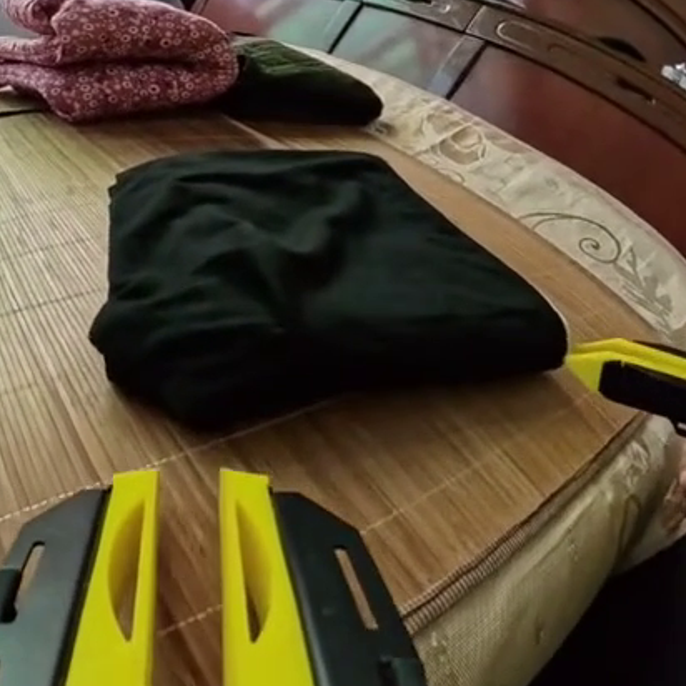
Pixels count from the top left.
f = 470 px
Which is nearer to the camera, would you say: the point at <177, 646> or the point at <105, 447>? -> the point at <177, 646>
please estimate depth for the point at <507, 198>
I need it in inches. -> 32.1 in
Guess how far the point at <154, 94> is from the lens. I need it in inches. -> 25.8 in
If you measured straight from the point at <317, 178> to the point at <507, 198> with a ruler, what would you get, in inches? -> 19.8 in
nearer the camera? the point at <317, 178> or the point at <563, 595> -> the point at <563, 595>
Let me check the distance from the point at <563, 595> to the point at <154, 94>. I need it in inches. -> 30.6 in
What is the depth value of the point at <382, 298>, in inches? -> 12.1 in
